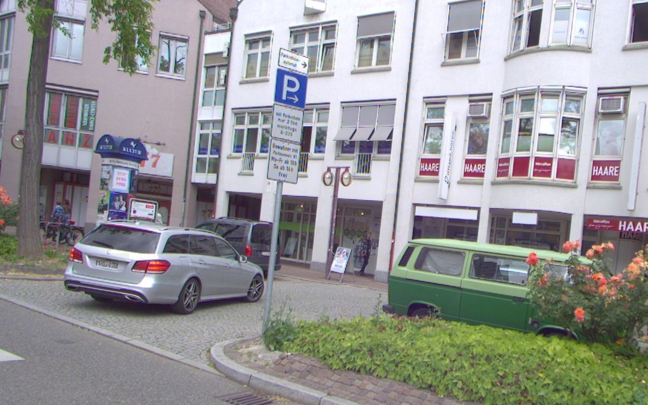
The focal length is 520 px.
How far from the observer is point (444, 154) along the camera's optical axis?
1825 centimetres

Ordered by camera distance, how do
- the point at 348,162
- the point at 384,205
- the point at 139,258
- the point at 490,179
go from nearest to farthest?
1. the point at 139,258
2. the point at 490,179
3. the point at 384,205
4. the point at 348,162

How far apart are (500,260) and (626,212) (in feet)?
28.2

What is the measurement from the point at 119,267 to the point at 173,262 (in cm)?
81

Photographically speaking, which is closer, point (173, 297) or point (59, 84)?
point (173, 297)

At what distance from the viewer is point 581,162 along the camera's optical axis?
51.6 feet

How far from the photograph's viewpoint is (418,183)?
1940 centimetres

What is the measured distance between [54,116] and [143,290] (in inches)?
960

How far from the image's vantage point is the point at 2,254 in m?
14.3

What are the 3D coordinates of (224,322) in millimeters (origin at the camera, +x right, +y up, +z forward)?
(-1712, -2018, 9197)

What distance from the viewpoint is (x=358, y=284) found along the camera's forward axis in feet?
60.6

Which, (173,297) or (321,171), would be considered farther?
(321,171)

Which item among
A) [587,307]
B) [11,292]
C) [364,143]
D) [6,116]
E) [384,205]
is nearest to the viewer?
[587,307]

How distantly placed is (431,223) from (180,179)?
14.5m

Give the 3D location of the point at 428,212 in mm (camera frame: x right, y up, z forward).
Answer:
(3912, -342, 19039)

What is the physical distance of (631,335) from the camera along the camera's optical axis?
5611mm

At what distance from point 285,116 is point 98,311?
4.72 meters

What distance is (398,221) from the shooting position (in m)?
19.6

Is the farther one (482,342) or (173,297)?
(173,297)

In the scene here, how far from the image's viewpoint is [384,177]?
20.4m

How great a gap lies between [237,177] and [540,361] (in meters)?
21.6

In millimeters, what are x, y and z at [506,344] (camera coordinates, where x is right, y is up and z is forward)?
(2098, -1570, 5637)

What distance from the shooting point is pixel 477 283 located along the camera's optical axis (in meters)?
8.80
